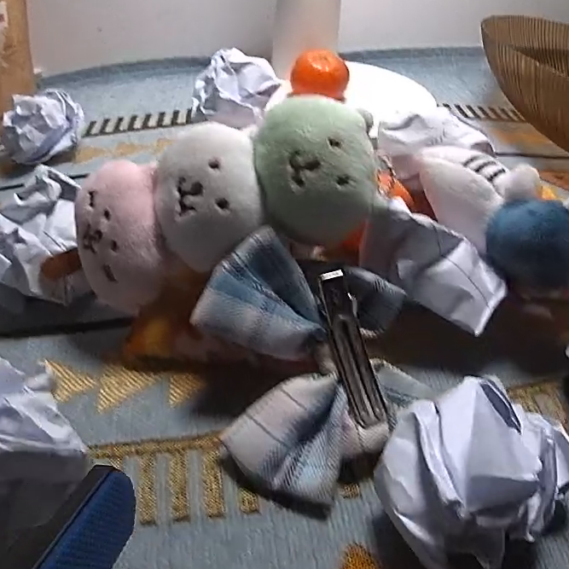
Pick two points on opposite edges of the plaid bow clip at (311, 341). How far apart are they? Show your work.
Actual size ~ 7.2 cm
Edge pixels: (227, 451), (366, 271)
Apparent size = sqrt((366 - 227)**2 + (451 - 271)**2) = 227 px
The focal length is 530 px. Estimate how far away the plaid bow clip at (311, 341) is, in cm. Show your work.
Distance from the camera = focal length * actual size / apparent size = 530 * 7.2 / 227 = 16.8 cm
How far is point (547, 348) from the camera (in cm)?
21.0
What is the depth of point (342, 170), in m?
0.156
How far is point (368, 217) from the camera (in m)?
0.166
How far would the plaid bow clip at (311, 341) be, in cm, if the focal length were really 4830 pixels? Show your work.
Distance from the camera = focal length * actual size / apparent size = 4830 * 7.2 / 227 = 153.2 cm
